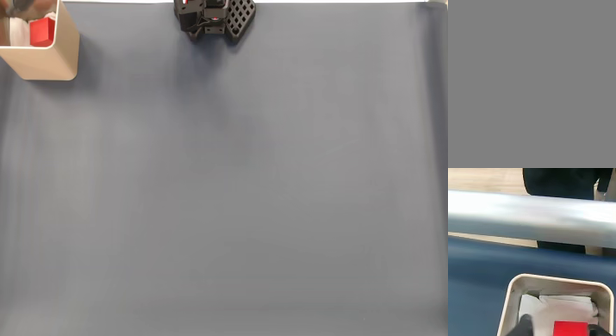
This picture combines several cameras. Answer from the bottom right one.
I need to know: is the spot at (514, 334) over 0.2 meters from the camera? No
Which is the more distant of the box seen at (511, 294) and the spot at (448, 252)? The spot at (448, 252)
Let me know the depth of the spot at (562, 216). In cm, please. ~16.1 centimeters
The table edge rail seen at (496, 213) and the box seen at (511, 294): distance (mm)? ~65 millimeters
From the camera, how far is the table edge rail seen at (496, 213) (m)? ~0.170 meters
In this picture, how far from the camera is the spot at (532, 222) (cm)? ~16.6 centimeters
